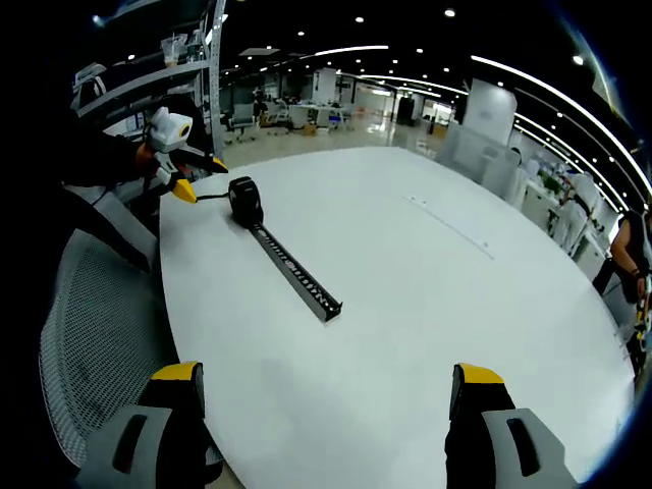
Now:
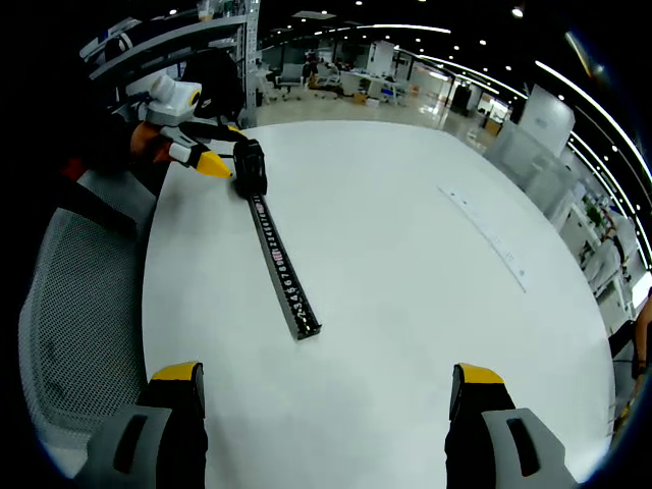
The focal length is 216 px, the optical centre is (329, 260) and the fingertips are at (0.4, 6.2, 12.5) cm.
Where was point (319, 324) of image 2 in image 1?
[339, 304]
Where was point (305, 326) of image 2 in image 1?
[328, 308]
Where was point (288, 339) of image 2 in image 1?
[315, 323]
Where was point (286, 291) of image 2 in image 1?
[306, 287]
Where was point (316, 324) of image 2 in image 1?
[337, 304]
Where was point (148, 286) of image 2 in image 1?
[171, 306]
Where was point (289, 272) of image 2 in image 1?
[304, 274]
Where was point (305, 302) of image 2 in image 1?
[323, 292]
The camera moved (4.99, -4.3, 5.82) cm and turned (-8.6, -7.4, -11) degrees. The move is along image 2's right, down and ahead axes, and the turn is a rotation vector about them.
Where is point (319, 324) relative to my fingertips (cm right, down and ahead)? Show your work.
Same point in image 1: (339, 304)
Lens distortion: small
Without the rotation = (339, 304) rotated by (8.6, 7.4, 11) degrees = (361, 275)
Shift in y = 275 - 324 = -49 px
Pixels from centre = 275 - 260 = 15 px
Depth = (focal length × move down - pixels from centre × move ahead) / shift = (216 × (-4.3) - 15 × 5.82) / (-49) = (-928.8 - 87.3) / (-49) = -1016.1 / (-49) = 20.7 cm
Right of the camera ≈ -1.0 cm
Down from the camera ≈ 6.4 cm
Offset = (right, down, depth) - fingertips = (-1.0, 6.4, 20.7) - (0.4, 6.2, 12.5) = (-1.4, 0.2, 8.2) cm
If I closed now, would that point be between the fingertips? no
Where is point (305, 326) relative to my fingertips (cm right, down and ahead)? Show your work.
Same point in image 1: (328, 308)
Lens distortion: small
Without the rotation = (328, 308) rotated by (8.6, 7.4, 11) degrees = (350, 277)
Shift in y = 277 - 326 = -49 px
Pixels from centre = 277 - 260 = 17 px
Depth = (focal length × move down - pixels from centre × move ahead) / shift = (216 × (-4.3) - 17 × 5.82) / (-49) = (-928.8 - 98.94) / (-49) = -1027.74 / (-49) = 21.0 cm
Right of the camera ≈ -2.5 cm
Down from the camera ≈ 6.7 cm
Offset = (right, down, depth) - fingertips = (-2.5, 6.7, 21.0) - (0.4, 6.2, 12.5) = (-2.9, 0.5, 8.5) cm
If I closed now, would that point be between the fingertips? no
